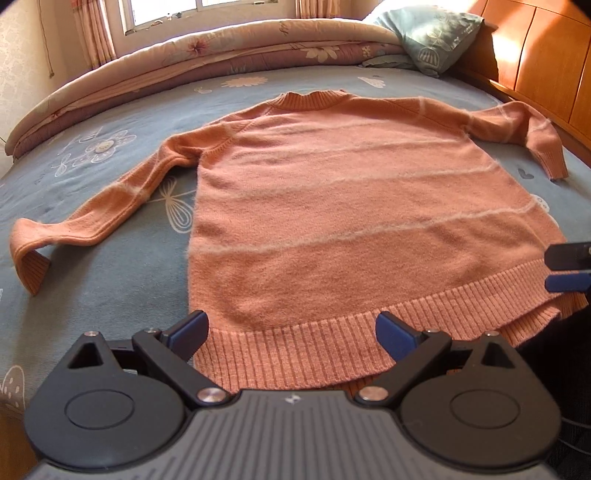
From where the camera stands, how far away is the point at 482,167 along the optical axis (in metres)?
0.341

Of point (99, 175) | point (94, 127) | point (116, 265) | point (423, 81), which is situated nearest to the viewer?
point (116, 265)

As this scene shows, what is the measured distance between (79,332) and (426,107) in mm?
628

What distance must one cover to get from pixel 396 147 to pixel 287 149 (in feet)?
0.545

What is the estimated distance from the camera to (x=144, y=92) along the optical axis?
818mm

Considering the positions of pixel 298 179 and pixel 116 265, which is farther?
pixel 298 179

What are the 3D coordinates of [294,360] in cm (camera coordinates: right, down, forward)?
(0.1, 7.9, 18.3)

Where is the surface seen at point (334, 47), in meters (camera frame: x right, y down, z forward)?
(0.170, -0.817, 0.886)

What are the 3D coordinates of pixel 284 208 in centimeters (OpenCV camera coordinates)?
(-0.9, -4.4, 29.5)

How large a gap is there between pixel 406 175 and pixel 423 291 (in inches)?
6.88

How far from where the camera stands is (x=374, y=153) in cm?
37.1

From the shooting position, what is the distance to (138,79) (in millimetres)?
781

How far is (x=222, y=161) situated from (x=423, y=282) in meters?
0.313

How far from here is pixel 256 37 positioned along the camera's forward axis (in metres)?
0.795

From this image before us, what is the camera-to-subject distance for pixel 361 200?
0.291 m

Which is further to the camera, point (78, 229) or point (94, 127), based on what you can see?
point (94, 127)

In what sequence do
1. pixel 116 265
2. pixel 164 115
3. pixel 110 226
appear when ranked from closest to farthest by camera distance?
1. pixel 116 265
2. pixel 110 226
3. pixel 164 115

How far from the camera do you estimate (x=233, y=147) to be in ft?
1.338

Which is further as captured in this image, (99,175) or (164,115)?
(164,115)

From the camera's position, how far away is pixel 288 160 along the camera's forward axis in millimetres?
369

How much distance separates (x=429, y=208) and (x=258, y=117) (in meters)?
0.360

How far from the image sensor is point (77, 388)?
1.94 inches

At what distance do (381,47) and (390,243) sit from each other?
1.111m
